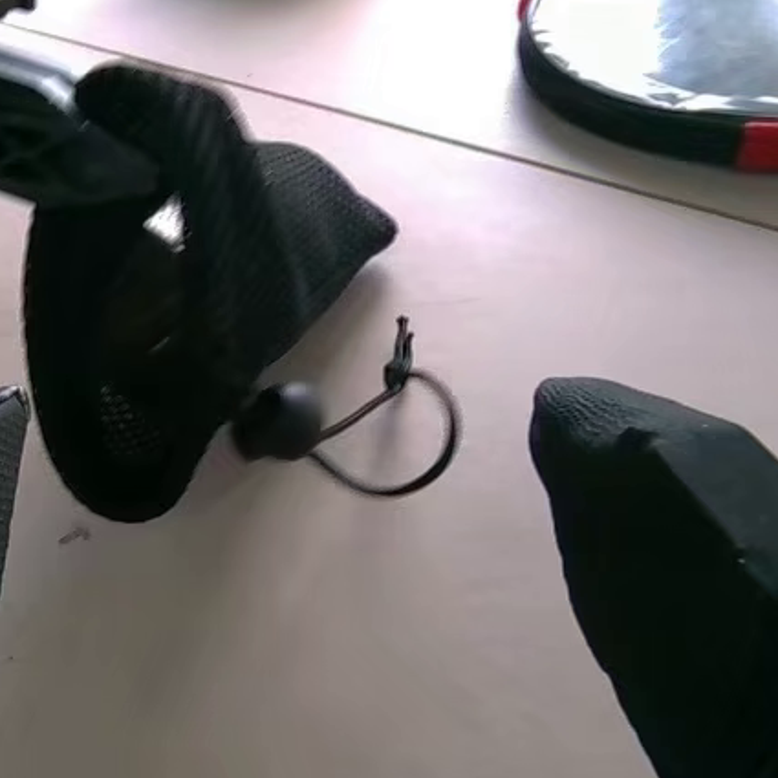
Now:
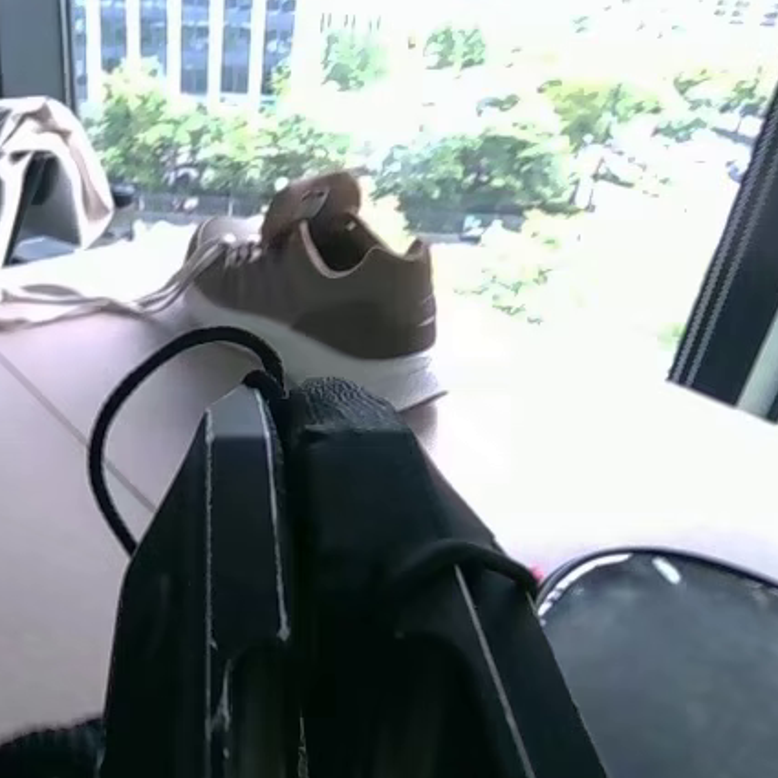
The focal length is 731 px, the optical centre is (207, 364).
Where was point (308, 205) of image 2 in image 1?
out of view
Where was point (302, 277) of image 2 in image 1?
out of view
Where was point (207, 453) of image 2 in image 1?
on the gripper
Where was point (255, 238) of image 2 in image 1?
out of view
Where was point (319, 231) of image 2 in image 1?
out of view
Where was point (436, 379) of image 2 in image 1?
out of view
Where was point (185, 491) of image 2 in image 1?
on the gripper
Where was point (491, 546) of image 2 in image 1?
on the gripper
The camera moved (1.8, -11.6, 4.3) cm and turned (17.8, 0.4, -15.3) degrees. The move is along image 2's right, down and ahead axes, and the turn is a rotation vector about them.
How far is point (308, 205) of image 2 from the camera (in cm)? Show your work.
Match in image 1: out of view, so can't triangulate
Depth by eye ≈ 46.2 cm
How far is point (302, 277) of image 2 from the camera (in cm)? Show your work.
Match in image 1: out of view, so can't triangulate
Depth by eye ≈ 43.4 cm
